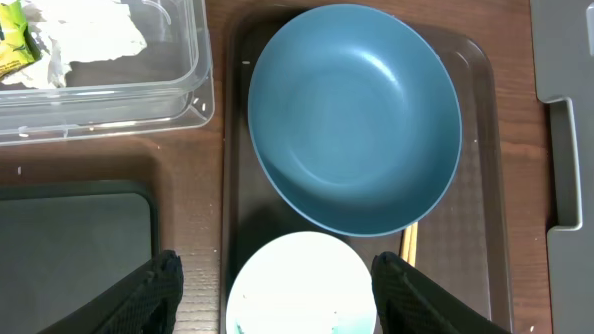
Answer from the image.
> Does the brown tray near 461,254 lie left or right of the jaws?
Right
> Tell me the along-axis distance from the gripper's tips to the brown tray near 461,254.
Approx. 19.0 cm
